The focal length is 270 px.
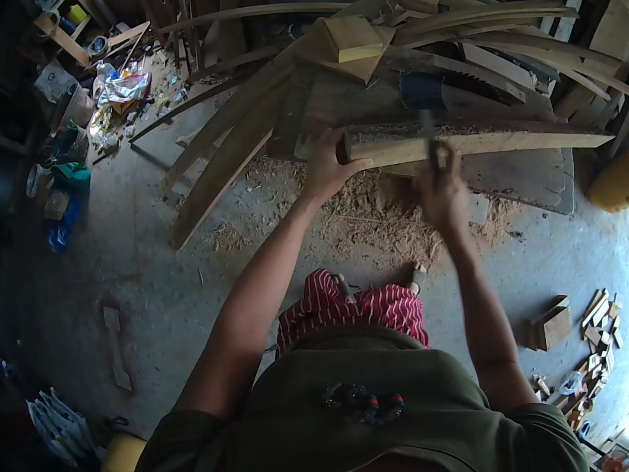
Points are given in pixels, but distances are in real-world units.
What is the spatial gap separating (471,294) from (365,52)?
0.511m

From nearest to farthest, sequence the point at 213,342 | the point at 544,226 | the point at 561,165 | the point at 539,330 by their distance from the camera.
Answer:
the point at 213,342
the point at 561,165
the point at 539,330
the point at 544,226

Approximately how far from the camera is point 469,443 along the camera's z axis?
12.3cm

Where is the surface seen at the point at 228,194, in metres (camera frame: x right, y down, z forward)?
(-0.471, -0.224, 1.388)

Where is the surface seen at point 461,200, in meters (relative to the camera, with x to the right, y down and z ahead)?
(0.209, -0.052, 0.338)

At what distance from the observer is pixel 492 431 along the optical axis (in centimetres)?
13.0

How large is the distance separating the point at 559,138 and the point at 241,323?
0.707 metres

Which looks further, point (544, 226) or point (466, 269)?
point (544, 226)

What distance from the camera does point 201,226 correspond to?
1374 millimetres

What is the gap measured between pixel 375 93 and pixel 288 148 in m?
0.217

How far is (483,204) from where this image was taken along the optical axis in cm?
115.7

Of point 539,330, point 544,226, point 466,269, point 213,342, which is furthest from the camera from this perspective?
point 544,226

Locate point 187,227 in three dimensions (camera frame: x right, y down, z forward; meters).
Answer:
(-0.643, -0.045, 1.228)

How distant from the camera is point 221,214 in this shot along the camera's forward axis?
1394mm

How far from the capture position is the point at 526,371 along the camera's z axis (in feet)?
3.744

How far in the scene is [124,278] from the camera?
1.416 metres

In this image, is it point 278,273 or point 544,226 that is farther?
point 544,226

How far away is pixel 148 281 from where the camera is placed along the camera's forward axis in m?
1.412

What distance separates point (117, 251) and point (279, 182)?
1.218 metres

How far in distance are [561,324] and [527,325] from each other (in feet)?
0.757

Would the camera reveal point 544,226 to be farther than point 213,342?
Yes

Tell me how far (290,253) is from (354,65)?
1.392 feet

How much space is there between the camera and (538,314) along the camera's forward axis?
1.135 metres
